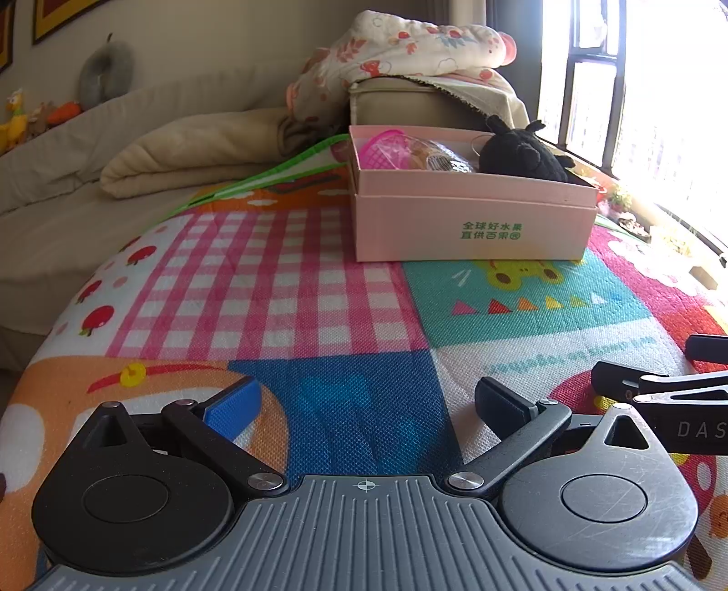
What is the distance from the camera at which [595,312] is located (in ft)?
0.650

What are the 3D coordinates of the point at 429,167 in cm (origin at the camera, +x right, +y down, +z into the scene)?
(4.6, -9.6, 23.0)

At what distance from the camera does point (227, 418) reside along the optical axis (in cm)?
10.6

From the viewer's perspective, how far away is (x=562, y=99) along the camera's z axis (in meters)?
2.352

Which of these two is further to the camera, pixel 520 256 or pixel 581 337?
pixel 520 256

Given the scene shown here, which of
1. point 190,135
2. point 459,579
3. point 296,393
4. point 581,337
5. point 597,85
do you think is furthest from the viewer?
point 597,85

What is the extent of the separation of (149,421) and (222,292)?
0.450ft

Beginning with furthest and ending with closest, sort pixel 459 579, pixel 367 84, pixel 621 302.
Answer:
pixel 367 84 > pixel 621 302 > pixel 459 579

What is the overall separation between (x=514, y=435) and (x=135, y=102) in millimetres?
1265

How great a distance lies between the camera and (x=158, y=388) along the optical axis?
14.7cm

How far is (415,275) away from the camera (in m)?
0.230

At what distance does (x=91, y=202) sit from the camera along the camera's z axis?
609 mm

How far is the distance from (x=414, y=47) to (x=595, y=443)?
536 millimetres

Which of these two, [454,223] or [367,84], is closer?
[454,223]

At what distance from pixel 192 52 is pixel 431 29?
0.977 m

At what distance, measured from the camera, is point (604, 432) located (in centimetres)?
6.7

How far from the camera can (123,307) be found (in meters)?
0.194

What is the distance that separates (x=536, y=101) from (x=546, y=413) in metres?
1.127

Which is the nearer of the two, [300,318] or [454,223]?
[300,318]

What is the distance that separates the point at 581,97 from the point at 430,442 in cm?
326.1

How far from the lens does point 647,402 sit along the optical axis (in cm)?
8.5

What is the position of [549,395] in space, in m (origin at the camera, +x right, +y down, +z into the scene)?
(0.092, 0.047, 0.147)

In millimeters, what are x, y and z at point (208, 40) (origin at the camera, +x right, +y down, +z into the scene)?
(-562, -935, 855)
